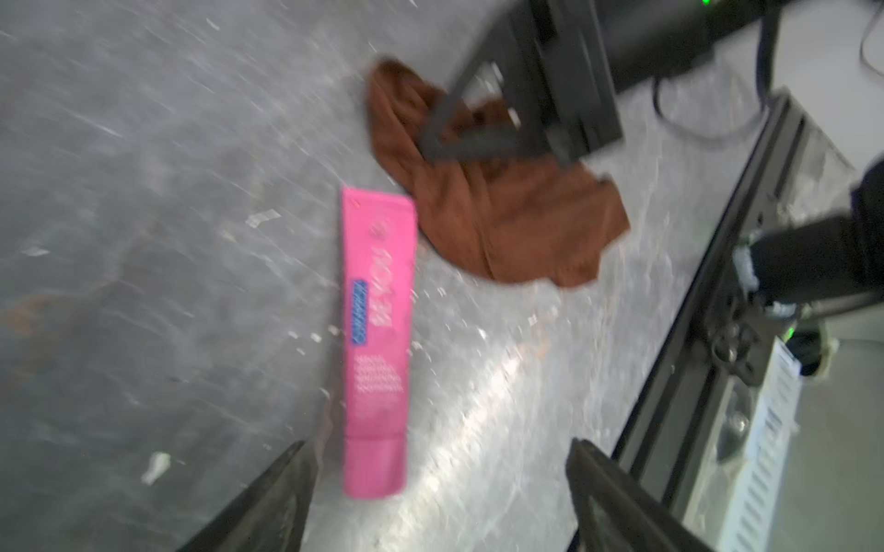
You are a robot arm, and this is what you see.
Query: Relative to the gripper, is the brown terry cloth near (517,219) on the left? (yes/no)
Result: no
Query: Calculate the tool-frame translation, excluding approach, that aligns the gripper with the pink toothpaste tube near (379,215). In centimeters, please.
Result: left 3.5 cm, up 3.7 cm
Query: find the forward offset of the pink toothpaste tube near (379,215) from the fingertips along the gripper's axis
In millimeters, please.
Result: approx. 113 mm
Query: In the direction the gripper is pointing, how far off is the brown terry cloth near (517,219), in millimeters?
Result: approx. 141 mm
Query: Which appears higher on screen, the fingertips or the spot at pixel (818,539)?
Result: the fingertips
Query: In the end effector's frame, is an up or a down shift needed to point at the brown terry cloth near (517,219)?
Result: up
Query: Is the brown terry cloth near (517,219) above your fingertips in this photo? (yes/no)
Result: yes
